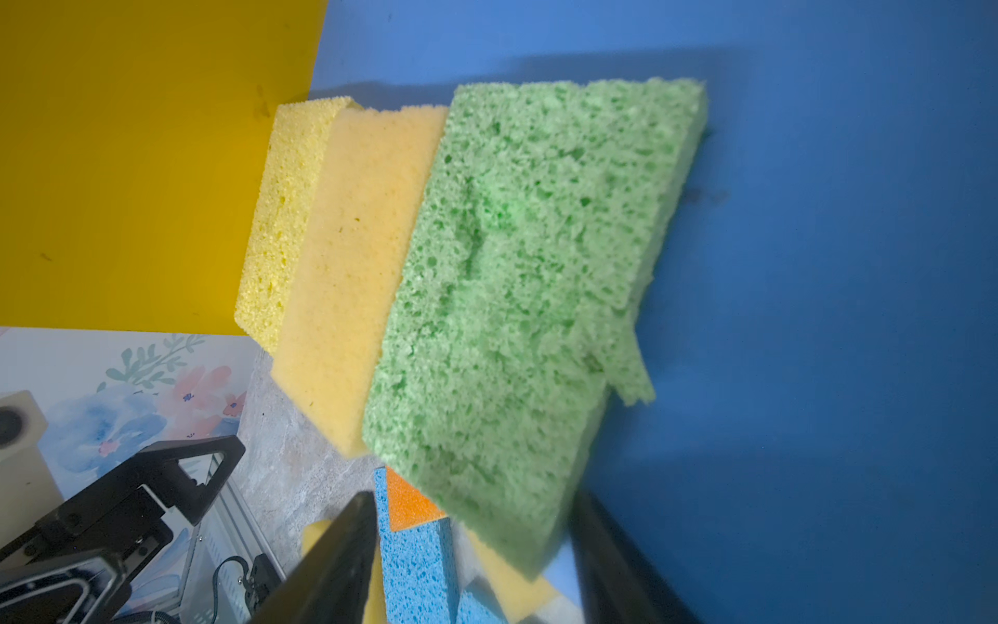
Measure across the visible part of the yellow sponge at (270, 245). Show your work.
Physical size ≈ 12.3 cm
Edges: (243, 328), (319, 99)
Size in the image = √((319 - 243)² + (328 - 99)²) = 241 px
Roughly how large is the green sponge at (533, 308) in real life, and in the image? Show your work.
Physical size ≈ 11.3 cm
Edges: (476, 532), (591, 83)
Size in the image = √((591 - 476)² + (532 - 83)²) = 463 px
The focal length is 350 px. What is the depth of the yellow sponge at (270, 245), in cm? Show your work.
Distance = focal length × physical size / size in the image = 350 × 12.3 / 241 = 17.9 cm
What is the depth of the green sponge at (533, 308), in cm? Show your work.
Distance = focal length × physical size / size in the image = 350 × 11.3 / 463 = 8.5 cm
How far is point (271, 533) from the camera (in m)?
0.465
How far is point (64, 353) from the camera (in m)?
0.416
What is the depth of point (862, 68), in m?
0.072
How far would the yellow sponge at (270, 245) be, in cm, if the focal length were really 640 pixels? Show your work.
Distance = focal length × physical size / size in the image = 640 × 12.3 / 241 = 32.7 cm
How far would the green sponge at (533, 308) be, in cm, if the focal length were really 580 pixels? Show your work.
Distance = focal length × physical size / size in the image = 580 × 11.3 / 463 = 14.2 cm
